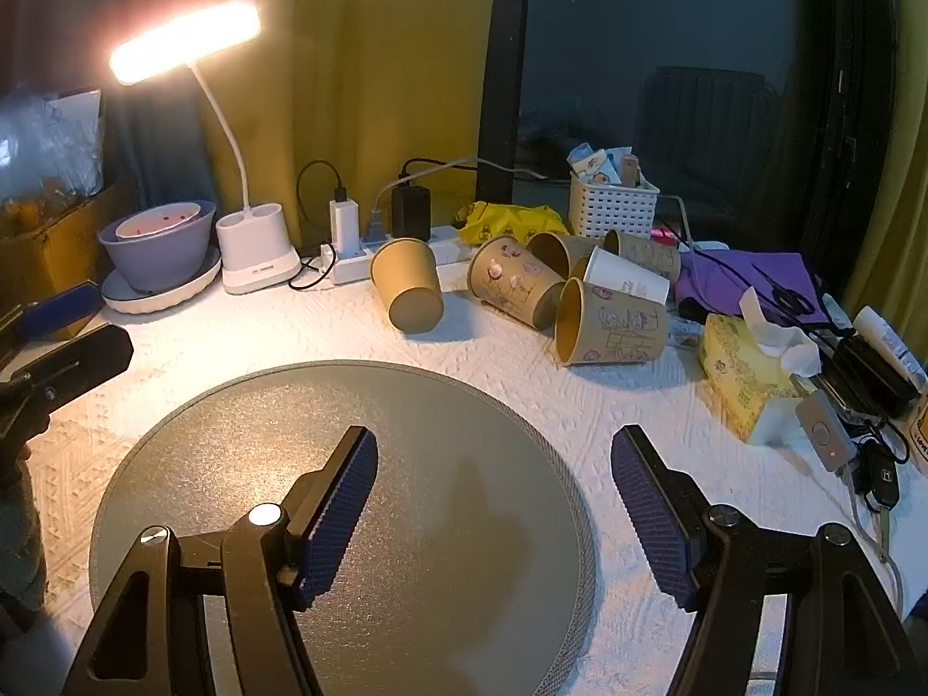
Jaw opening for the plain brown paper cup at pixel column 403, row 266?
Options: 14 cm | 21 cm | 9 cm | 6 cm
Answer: 6 cm
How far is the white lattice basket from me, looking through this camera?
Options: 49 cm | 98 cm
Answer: 49 cm
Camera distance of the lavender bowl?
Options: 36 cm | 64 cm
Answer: 36 cm
